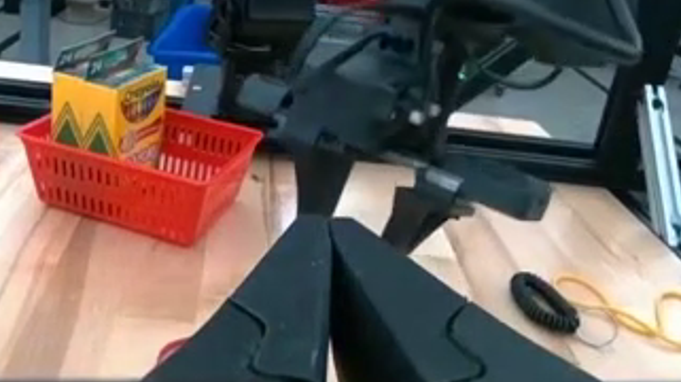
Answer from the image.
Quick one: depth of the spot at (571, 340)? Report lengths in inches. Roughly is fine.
18 in from the camera.
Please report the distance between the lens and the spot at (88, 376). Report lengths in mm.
Its depth is about 350 mm.
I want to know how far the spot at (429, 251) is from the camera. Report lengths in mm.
It's about 532 mm away.
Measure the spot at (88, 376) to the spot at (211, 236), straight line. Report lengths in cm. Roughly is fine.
The distance is about 16 cm.
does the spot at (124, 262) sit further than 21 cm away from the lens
yes
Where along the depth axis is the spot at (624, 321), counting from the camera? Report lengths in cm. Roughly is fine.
Estimated at 49 cm.
